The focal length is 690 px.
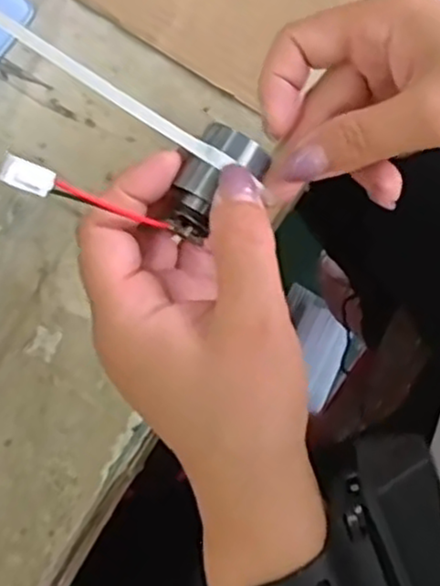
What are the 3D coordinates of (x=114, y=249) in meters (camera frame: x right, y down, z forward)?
(-0.036, -0.017, 0.251)

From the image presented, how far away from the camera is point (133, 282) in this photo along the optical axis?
0.249m

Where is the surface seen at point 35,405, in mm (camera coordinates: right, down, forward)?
(-91, 54, 377)

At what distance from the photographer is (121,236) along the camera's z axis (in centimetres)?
25.3

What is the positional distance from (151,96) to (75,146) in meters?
0.051

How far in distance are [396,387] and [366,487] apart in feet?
1.100

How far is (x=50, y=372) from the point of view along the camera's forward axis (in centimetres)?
37.8

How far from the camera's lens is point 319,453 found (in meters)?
0.569

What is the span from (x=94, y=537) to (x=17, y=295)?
0.417 feet

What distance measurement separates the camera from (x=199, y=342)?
0.239 metres

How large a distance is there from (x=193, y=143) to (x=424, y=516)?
0.532ft

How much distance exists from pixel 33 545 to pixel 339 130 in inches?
9.96

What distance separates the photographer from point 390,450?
269 millimetres

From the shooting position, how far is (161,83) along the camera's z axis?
39.1 centimetres

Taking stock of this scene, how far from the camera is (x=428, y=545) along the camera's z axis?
267mm

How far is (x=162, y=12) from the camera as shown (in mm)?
394

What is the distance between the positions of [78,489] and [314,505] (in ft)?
0.506

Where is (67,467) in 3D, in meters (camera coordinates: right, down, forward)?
(-0.073, 0.084, 0.373)
